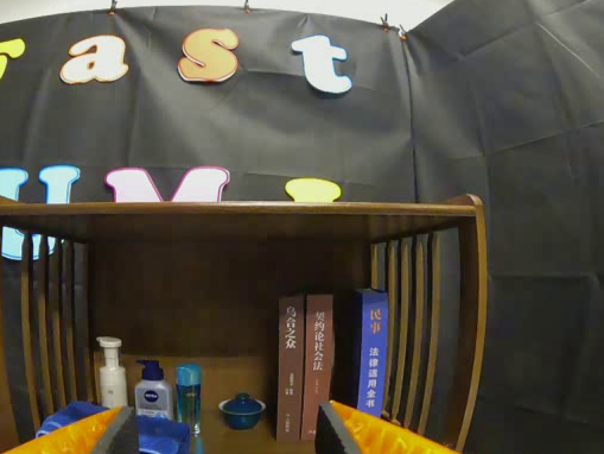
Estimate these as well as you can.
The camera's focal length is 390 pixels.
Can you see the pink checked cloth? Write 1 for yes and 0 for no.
0
What's the additional depth of point <69, 127> compared with the teal tube near <188, 392>? A rough figure will do.
About 476 millimeters.
Can you see the small blue lidded bowl? Write 1 for yes and 0 for no.
1
Would you say point <157, 165> or the top shelf near <231, 212> is farther from the camera?
Point <157, 165>.
